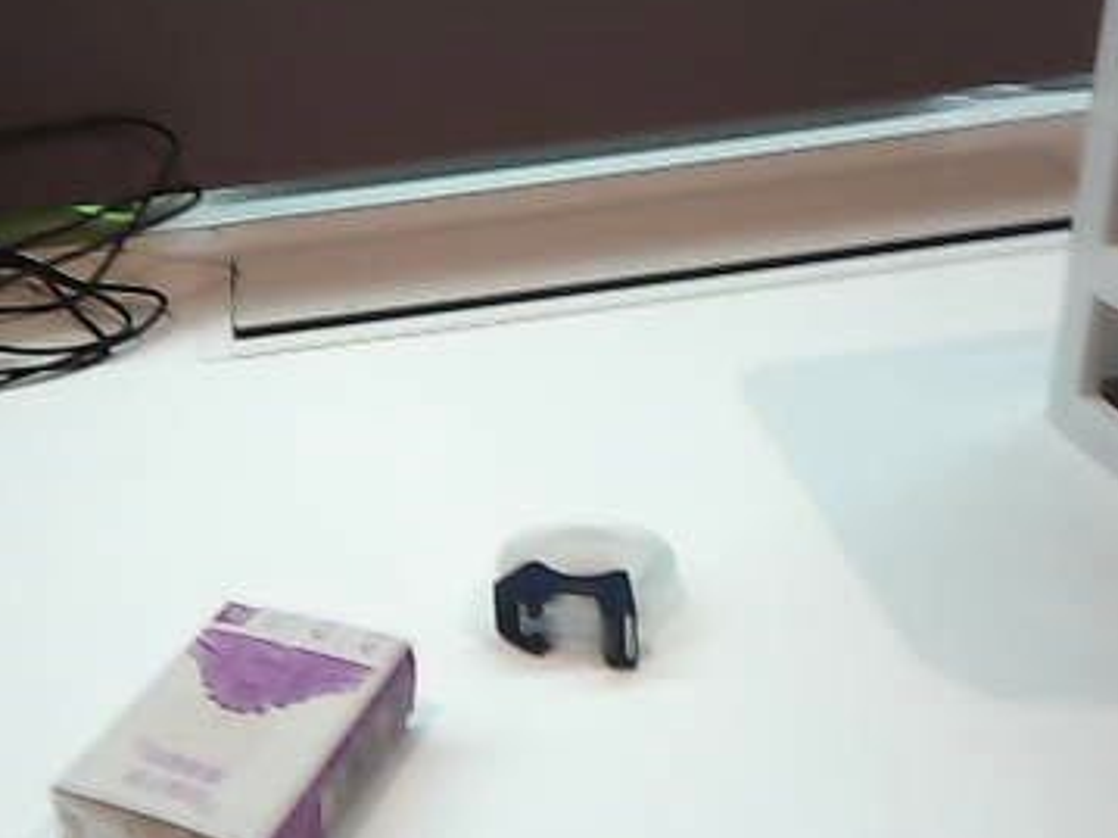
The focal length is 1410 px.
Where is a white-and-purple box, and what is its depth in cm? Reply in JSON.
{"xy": [216, 786], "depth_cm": 30.0}
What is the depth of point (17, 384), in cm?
55.3
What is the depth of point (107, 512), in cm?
46.1
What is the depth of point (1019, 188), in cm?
62.3
